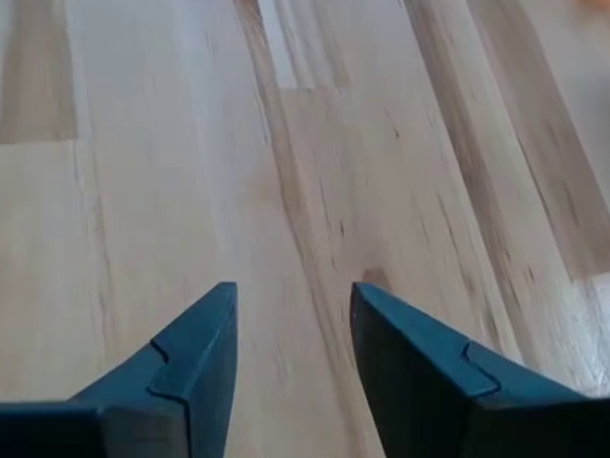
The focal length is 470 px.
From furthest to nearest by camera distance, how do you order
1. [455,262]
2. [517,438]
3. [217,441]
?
1. [455,262]
2. [217,441]
3. [517,438]

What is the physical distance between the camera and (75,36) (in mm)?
200

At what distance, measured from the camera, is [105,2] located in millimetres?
209

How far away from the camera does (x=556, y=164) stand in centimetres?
27.4

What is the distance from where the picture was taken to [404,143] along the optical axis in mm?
244

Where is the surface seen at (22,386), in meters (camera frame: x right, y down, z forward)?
(-0.101, 0.056, 0.157)

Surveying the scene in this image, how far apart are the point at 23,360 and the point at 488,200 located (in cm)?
22.4

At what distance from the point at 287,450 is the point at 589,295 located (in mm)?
176

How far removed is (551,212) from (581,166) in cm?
4.1

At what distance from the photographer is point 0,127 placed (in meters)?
0.178

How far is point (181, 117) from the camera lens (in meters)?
0.206

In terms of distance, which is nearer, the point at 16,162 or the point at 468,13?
the point at 16,162

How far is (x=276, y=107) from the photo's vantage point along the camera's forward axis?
22.4 cm

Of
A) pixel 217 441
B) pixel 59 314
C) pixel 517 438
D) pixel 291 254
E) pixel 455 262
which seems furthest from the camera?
pixel 455 262

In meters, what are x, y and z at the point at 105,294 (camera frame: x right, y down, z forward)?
(-0.078, 0.026, 0.175)

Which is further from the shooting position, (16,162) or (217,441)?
(16,162)

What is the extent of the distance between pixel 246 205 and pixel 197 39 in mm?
87

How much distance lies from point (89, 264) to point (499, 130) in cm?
22.3

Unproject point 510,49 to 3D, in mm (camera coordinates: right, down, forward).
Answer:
(121, -107, 290)

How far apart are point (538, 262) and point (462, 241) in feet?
0.146

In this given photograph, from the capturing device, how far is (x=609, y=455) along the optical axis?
4.2cm

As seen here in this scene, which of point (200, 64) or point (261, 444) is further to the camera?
point (200, 64)

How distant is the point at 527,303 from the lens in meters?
0.241
